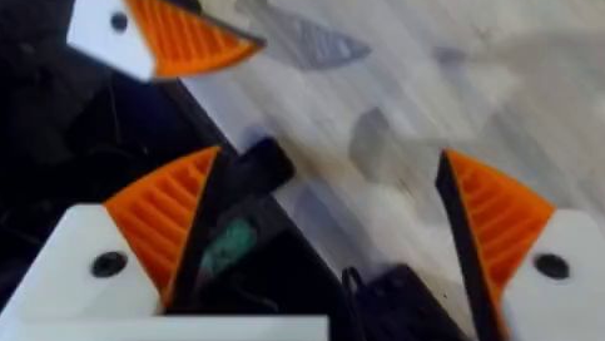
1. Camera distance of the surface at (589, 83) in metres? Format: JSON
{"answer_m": 0.32}
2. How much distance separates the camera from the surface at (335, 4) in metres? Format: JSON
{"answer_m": 0.37}
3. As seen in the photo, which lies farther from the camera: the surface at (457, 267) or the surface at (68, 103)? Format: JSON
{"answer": "surface at (68, 103)"}
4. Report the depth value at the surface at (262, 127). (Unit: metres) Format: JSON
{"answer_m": 0.43}
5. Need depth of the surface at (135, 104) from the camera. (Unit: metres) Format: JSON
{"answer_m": 1.21}
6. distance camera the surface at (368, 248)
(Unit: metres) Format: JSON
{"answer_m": 0.42}
